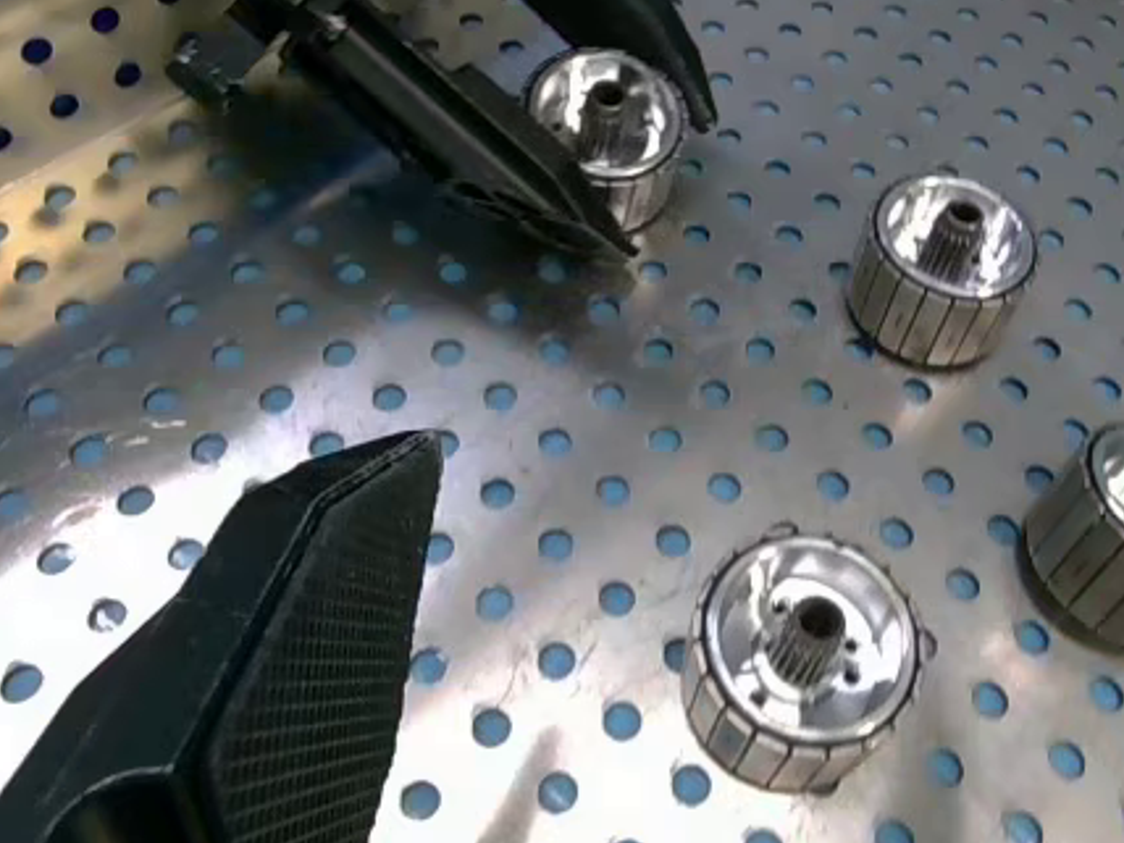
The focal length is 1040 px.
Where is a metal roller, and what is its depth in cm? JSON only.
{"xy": [944, 261], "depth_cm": 21.0}
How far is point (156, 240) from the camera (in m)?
0.222
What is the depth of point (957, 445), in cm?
21.7
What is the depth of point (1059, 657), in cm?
19.3
